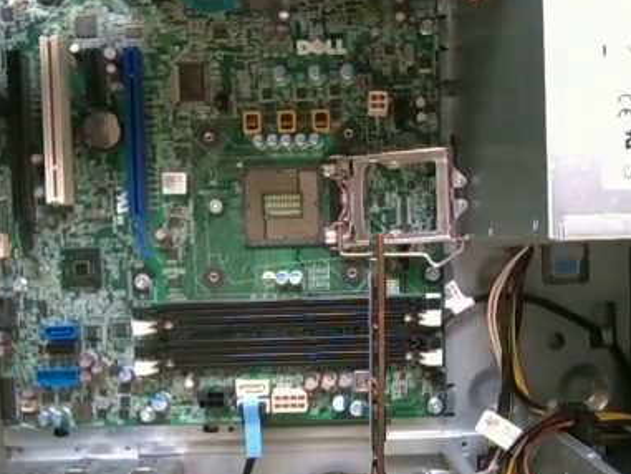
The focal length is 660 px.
The distance between the lens and point (486, 257) is 14.3in.
Judging by eye, the open processor socket at (388, 204) is 14.0in from the camera.
Point (98, 353) lies at roughly 14.0in from the camera.
The distance from the camera to point (280, 411) is 13.6in.
The depth of point (247, 328) is 13.8in.
The Euclidean distance from the open processor socket at (388, 204) to point (486, 257) measures 2.5in.
The camera is separated from point (428, 209) by 14.0in.
The depth of point (176, 421) is 14.0in.
